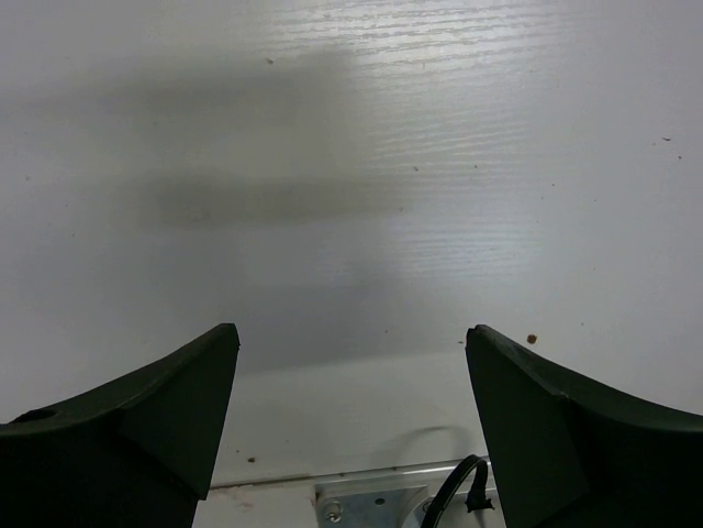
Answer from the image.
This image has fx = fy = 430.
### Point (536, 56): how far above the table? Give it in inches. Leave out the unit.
0.0

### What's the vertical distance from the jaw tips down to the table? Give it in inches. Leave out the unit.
2.7

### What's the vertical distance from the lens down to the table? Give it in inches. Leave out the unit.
7.8

